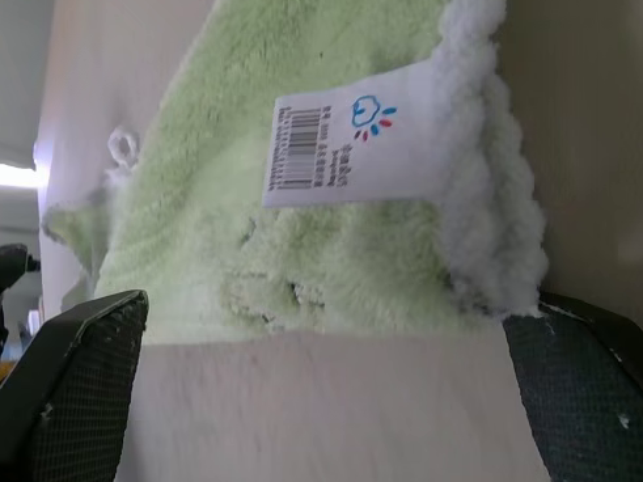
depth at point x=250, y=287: 12 centimeters
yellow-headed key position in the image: not in frame
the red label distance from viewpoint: not found
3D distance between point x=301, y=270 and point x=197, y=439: 15 centimeters
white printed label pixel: x=355, y=146
